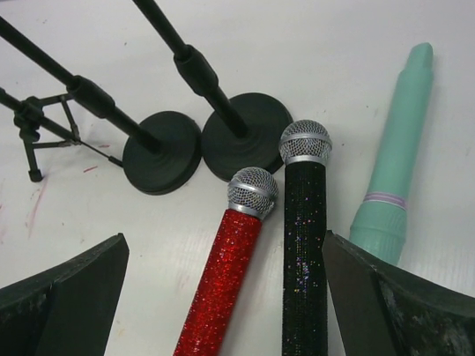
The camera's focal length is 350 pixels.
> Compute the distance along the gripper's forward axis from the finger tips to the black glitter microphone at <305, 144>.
162 millimeters.
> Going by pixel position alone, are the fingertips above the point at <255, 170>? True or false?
False.
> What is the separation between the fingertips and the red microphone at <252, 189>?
177 millimeters.
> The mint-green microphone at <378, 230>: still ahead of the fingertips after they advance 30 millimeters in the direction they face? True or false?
True.
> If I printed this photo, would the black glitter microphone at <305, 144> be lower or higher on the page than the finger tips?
Higher.
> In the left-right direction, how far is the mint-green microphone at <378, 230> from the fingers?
119 millimeters to the right.
